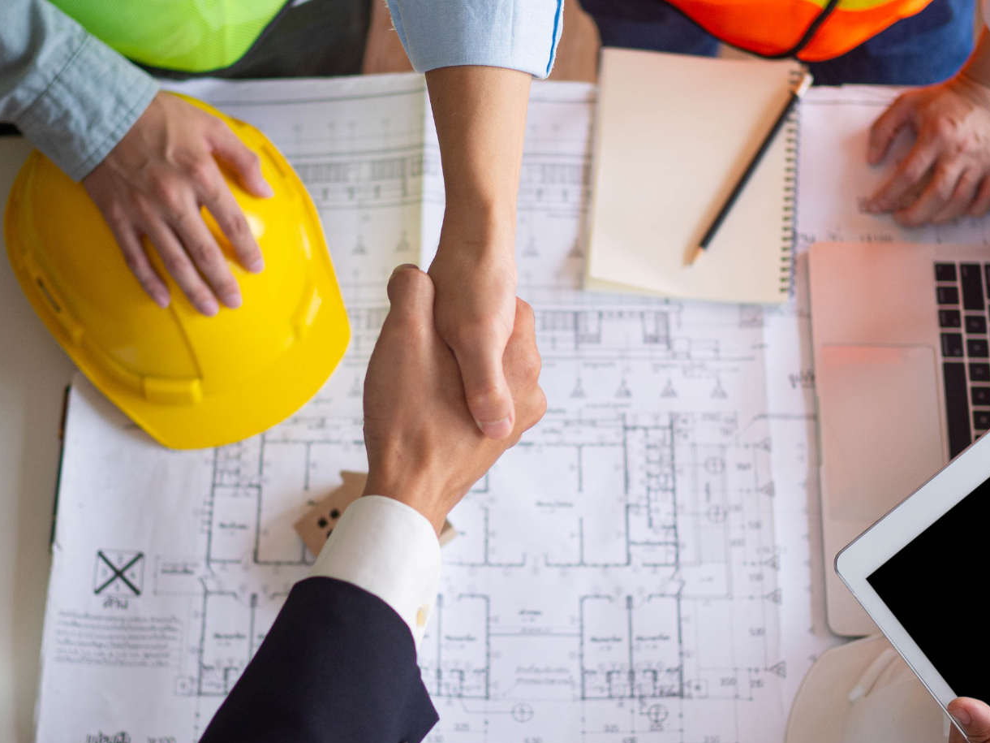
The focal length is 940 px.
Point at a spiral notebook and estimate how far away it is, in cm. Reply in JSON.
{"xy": [690, 177], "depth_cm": 75.9}
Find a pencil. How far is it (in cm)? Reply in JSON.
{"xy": [752, 166], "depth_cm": 75.4}
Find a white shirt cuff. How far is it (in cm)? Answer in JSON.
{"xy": [385, 557], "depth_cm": 50.7}
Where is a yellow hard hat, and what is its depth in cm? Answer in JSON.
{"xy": [180, 340], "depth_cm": 66.5}
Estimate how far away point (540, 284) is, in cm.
75.6
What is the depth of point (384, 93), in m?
0.789
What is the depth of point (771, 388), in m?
0.729
